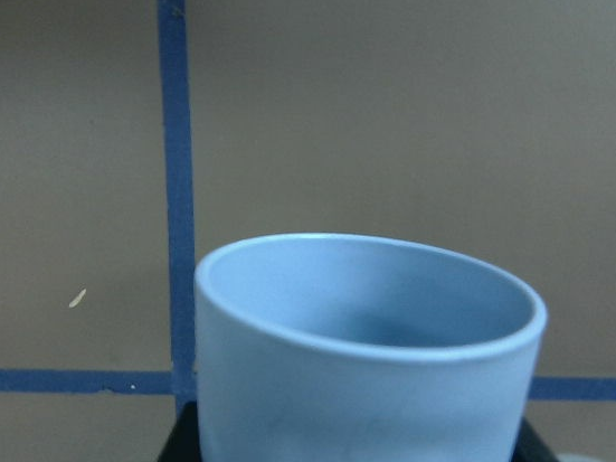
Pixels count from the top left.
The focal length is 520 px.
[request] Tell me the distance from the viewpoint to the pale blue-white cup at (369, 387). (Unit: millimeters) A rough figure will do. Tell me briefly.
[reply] Roughly 118 mm.
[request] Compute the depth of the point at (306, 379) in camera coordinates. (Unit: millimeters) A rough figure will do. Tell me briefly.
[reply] The depth is 116 mm.
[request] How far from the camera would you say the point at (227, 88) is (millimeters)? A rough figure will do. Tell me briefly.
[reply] Estimated at 189 mm.
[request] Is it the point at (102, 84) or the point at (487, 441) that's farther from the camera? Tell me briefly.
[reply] Farther: the point at (102, 84)
